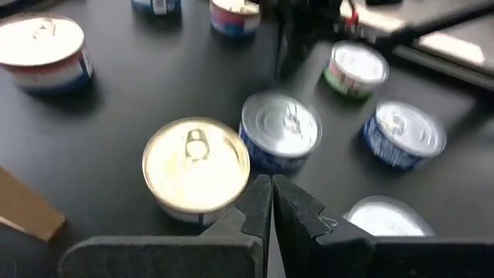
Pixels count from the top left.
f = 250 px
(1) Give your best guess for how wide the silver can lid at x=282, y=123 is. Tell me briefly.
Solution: It's about 0.085 m across.
